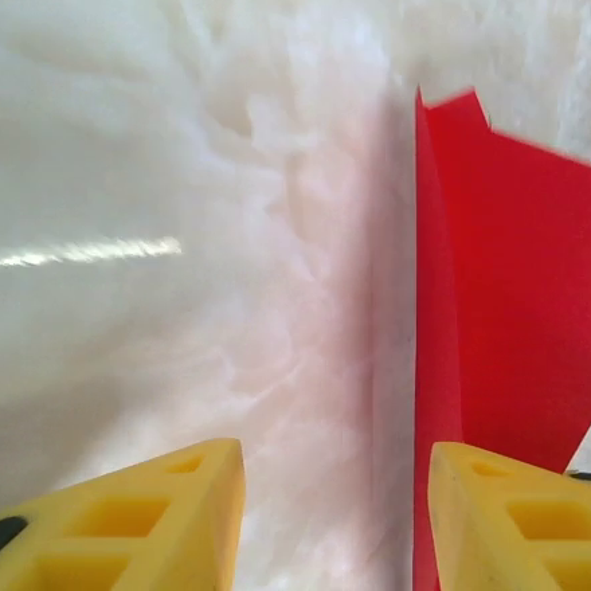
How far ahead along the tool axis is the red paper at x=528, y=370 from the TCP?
50 mm
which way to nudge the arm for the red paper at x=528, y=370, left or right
Right
